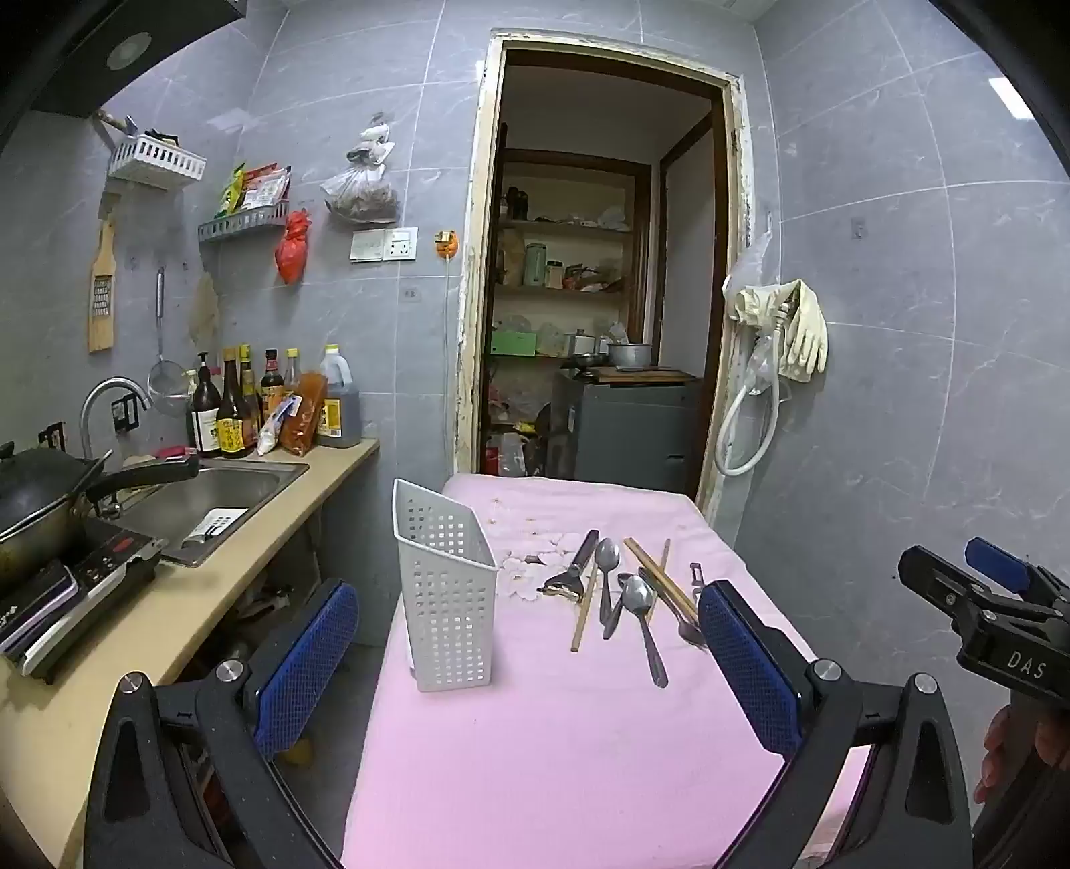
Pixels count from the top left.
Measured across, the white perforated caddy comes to 3 in.
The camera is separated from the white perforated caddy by 12 in.
